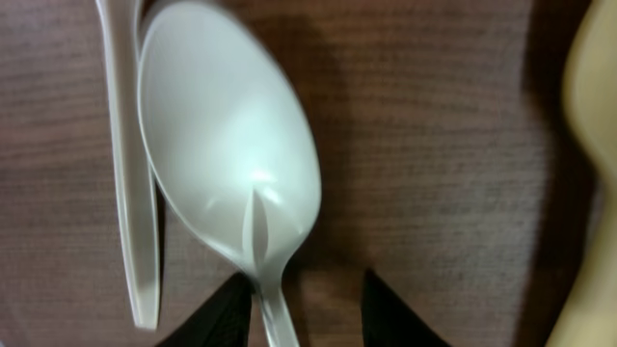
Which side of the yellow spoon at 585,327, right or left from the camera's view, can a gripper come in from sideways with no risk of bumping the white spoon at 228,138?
right
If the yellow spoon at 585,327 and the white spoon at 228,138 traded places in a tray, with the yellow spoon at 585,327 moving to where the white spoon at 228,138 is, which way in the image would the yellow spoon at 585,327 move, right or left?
left
